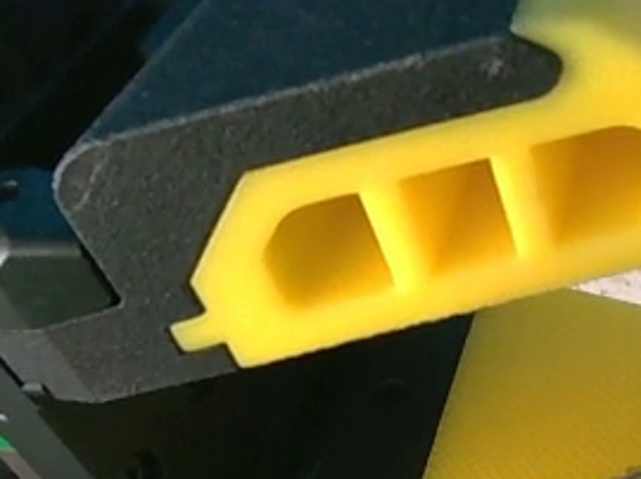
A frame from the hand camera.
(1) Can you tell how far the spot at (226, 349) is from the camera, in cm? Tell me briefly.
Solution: In camera coordinates, the spot at (226, 349) has a depth of 8.3 cm.
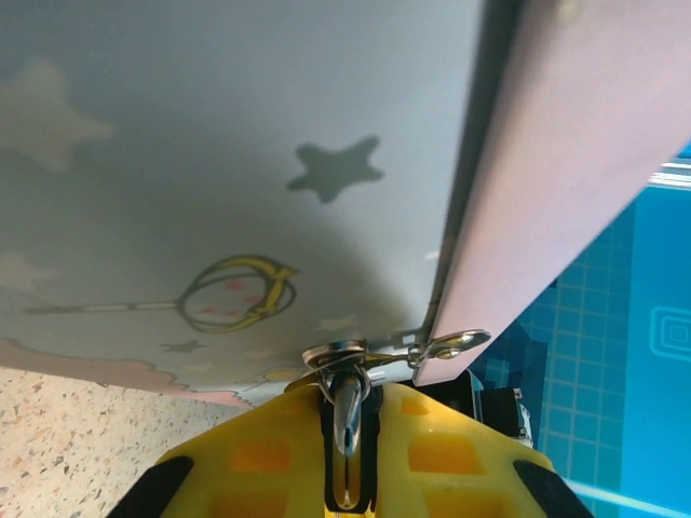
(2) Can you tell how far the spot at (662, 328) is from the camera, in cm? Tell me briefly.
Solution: In camera coordinates, the spot at (662, 328) has a depth of 62.4 cm.
